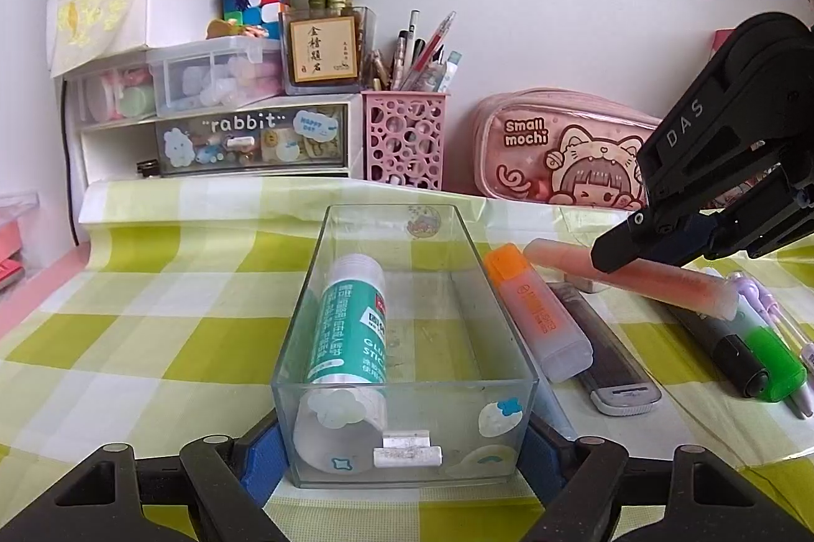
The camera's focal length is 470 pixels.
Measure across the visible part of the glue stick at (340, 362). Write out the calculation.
Physical size ≈ 2.3 cm
Edges: (311, 356), (384, 372)
Apparent size = √((384 - 311)² + (372 - 356)²) = 75 px
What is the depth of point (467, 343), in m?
0.212
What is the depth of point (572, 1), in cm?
36.8
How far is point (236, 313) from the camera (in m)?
0.233
